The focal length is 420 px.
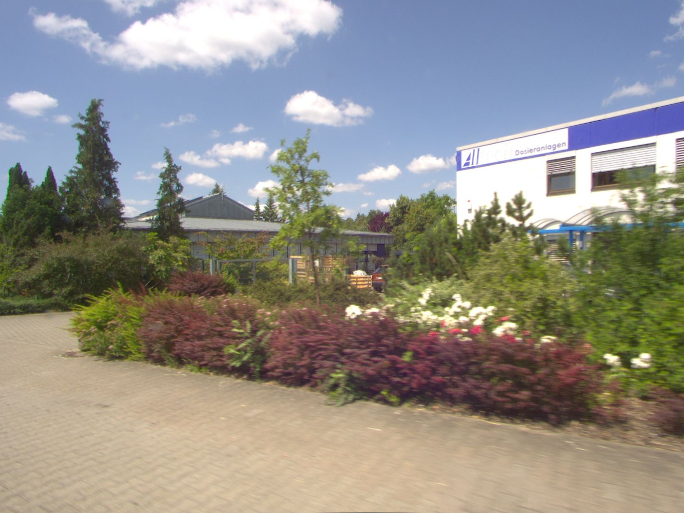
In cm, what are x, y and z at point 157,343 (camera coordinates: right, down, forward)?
(-269, 123, 629)

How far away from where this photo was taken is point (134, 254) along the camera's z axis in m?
16.4

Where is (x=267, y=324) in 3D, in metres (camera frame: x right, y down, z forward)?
(-1.02, 0.90, 5.87)

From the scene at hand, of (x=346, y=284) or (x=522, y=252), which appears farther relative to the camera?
(x=346, y=284)

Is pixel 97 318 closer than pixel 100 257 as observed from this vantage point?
Yes

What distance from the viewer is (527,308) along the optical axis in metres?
5.37

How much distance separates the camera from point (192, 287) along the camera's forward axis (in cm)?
965

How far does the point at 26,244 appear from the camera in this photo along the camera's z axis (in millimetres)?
16519

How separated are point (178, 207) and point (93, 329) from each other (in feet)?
48.3

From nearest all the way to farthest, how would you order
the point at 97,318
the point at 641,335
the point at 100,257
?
the point at 641,335 < the point at 97,318 < the point at 100,257

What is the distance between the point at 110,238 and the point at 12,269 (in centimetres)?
348

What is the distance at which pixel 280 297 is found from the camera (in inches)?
416

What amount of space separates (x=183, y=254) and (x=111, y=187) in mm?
5271

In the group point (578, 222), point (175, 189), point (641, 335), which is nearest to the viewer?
point (641, 335)

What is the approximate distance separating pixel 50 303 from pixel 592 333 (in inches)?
627

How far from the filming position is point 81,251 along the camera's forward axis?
1499cm

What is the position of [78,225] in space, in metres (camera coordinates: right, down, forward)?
(-11.44, -1.29, 19.10)

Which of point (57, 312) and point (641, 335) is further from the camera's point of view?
point (57, 312)

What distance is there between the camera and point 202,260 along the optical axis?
20.7m

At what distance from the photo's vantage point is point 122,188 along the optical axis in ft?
64.5

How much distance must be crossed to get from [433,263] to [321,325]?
4120mm

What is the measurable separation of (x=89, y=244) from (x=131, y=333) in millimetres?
12714

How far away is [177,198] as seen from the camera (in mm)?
21088
